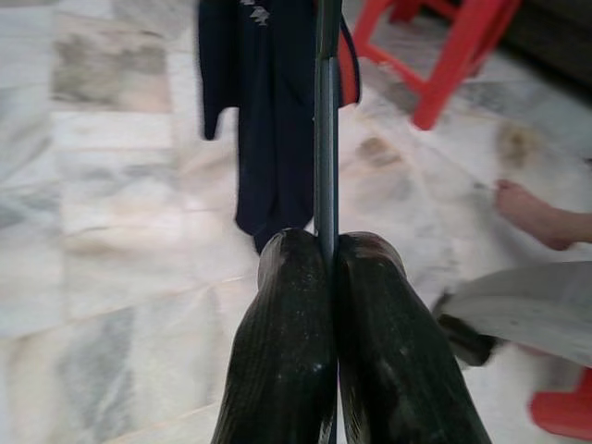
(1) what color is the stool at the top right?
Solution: The stool at the top right is red.
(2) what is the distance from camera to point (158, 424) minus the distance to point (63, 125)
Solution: -8.7 in
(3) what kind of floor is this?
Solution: Marble-look tile floor.
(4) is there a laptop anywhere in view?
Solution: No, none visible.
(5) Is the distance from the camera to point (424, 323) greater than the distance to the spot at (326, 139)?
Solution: nope
